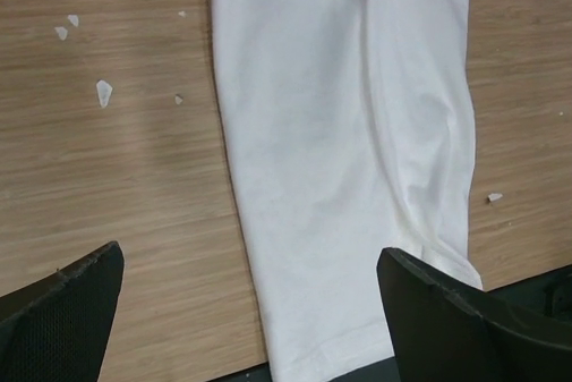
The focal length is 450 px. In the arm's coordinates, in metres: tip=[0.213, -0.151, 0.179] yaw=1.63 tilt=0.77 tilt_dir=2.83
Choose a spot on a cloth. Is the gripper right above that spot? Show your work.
Cloth: pixel (339, 19)
Spot straight below the gripper: (173, 186)
Gap right in the picture ≈ 0.122 m
Gap up in the picture ≈ 0.117 m
Picture right, in the arm's axes = (cos(yaw), sin(yaw)) = (cos(1.63), sin(1.63)) = (-0.059, 0.998)
Picture up, in the arm's axes = (-sin(yaw), cos(yaw)) = (-0.998, -0.059)
Move = gap right × picture right + gap up × picture up = 0.122 × (-0.059, 0.998) + 0.117 × (-0.998, -0.059) = (-0.124, 0.115) m
Goal = tip + move = (0.213, -0.151) + (-0.124, 0.115) = (0.089, -0.036) m
Length of the move = √((-0.124)² + 0.115²) = 0.169 m
Lined up (within 0.02 m)? 0.169 ≥ 0.02, so no
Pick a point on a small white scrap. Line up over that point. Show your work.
Small white scrap: pixel (105, 88)
Spot straight below the gripper: (173, 186)
Gap right in the picture ≈ -0.040 m
Gap up in the picture ≈ 0.064 m
Picture right, in the arm's axes = (cos(yaw), sin(yaw)) = (cos(1.63), sin(1.63)) = (-0.059, 0.998)
Picture up, in the arm's axes = (-sin(yaw), cos(yaw)) = (-0.998, -0.059)
Move = gap right × picture right + gap up × picture up = -0.040 × (-0.059, 0.998) + 0.064 × (-0.998, -0.059) = (-0.062, -0.044) m
Goal = tip + move = (0.213, -0.151) + (-0.062, -0.044) = (0.151, -0.195) m
Length of the move = √((-0.062)² + (-0.044)²) = 0.076 m
Already lined up (within 0.02 m)? 0.076 ≥ 0.02, so no
